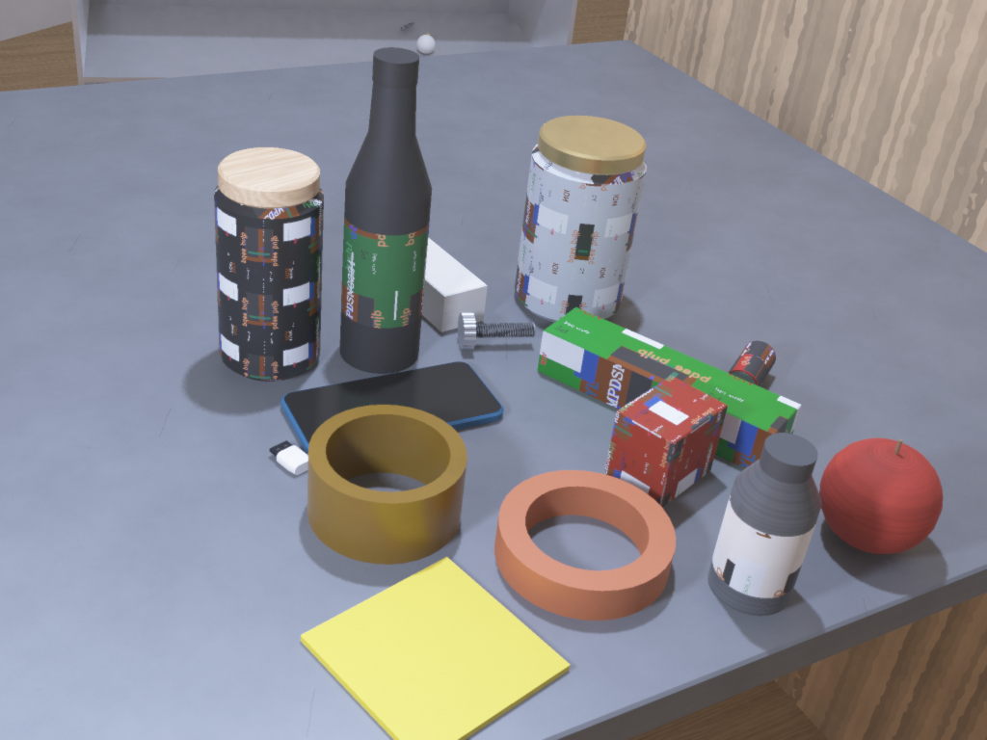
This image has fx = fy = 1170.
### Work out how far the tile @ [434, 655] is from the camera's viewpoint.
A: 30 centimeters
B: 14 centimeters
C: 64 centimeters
C

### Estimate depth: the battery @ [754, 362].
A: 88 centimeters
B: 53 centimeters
A

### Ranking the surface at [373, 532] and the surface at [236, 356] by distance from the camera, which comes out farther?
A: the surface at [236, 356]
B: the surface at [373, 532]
A

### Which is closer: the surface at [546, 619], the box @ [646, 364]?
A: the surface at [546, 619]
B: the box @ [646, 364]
A

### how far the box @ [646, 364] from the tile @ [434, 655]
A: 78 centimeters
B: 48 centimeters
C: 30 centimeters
C

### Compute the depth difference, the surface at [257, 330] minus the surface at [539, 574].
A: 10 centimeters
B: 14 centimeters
B

